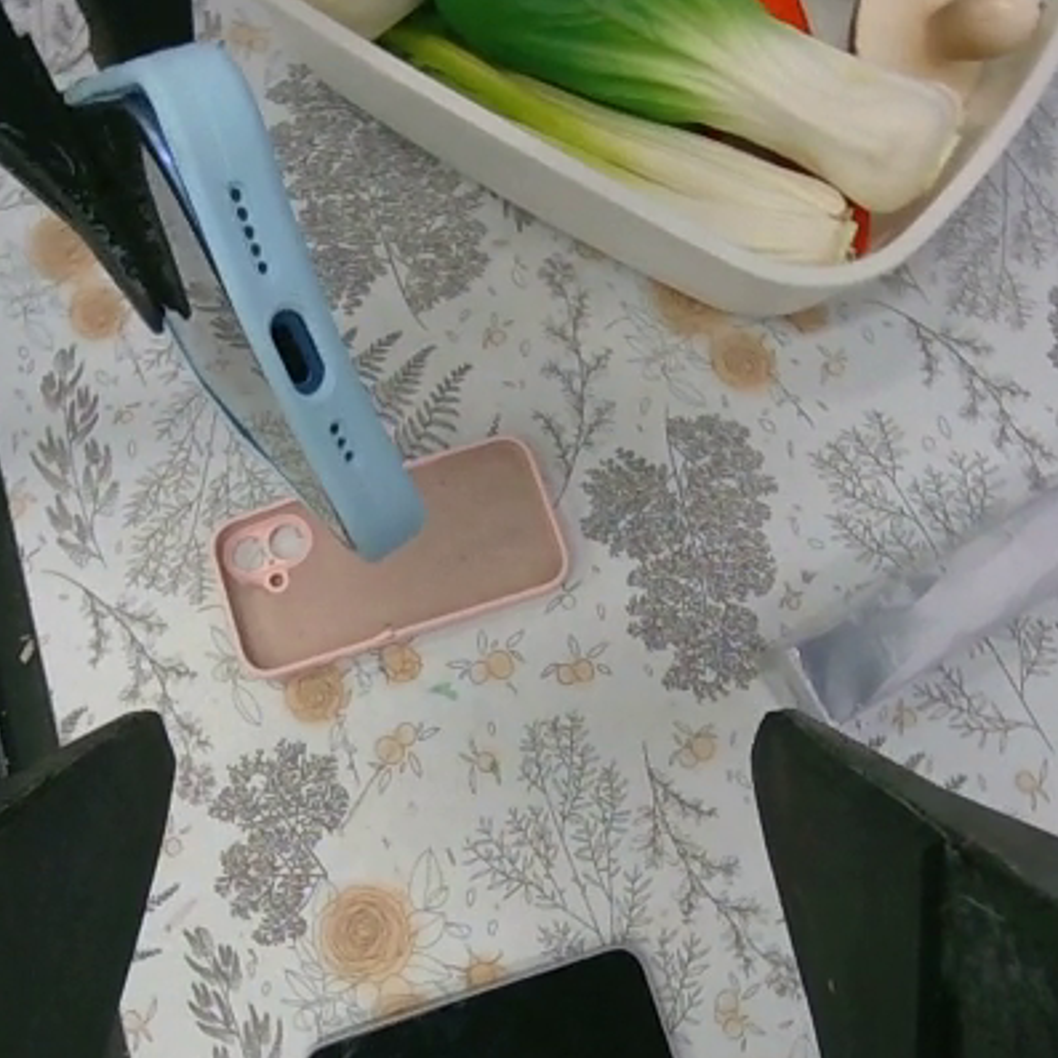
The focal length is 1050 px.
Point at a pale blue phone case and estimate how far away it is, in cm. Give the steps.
Location: (275, 366)
Endpoints: (142, 56), (365, 555)
Apparent size = √((365 − 142)² + (555 − 56)²) = 547 px
Actual size ≈ 7.1 cm
Depth = focal length × actual size / apparent size = 1050 × 7.1 / 547 = 13.6 cm
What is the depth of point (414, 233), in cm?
50.7
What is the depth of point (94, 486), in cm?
48.4
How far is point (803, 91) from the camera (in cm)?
43.5
